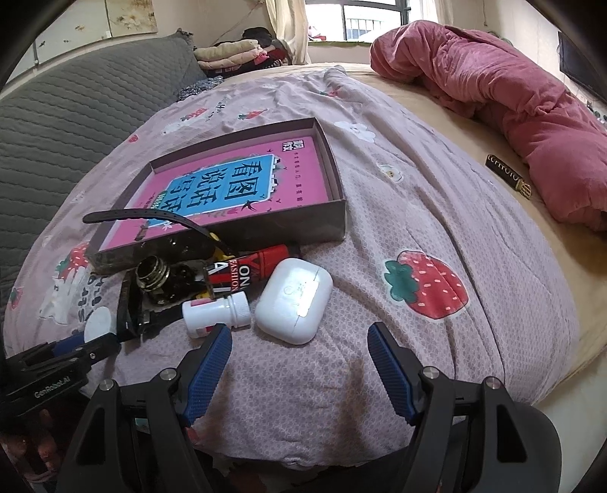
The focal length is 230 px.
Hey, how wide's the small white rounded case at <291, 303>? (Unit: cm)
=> It's about 4.3 centimeters across.
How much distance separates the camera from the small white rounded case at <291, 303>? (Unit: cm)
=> Estimated at 15.1 centimeters.
